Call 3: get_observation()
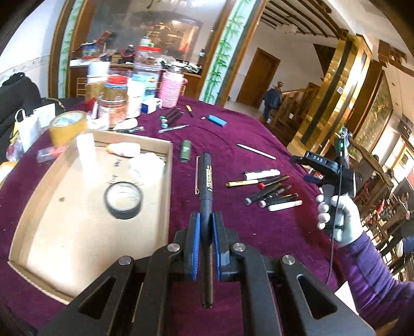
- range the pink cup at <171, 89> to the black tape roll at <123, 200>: 464 mm
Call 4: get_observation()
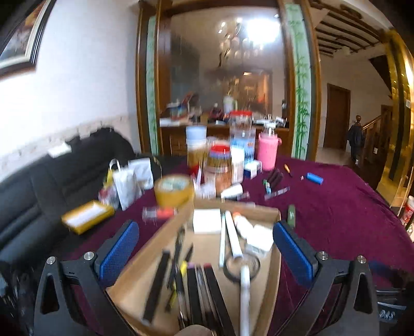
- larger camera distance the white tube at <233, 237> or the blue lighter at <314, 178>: The blue lighter
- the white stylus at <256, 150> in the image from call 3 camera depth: 514 mm
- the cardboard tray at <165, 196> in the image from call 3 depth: 212 mm
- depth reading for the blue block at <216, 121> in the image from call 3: 587 mm
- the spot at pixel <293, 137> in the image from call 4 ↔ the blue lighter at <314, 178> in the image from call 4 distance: 830 mm
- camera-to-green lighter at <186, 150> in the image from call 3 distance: 364 mm
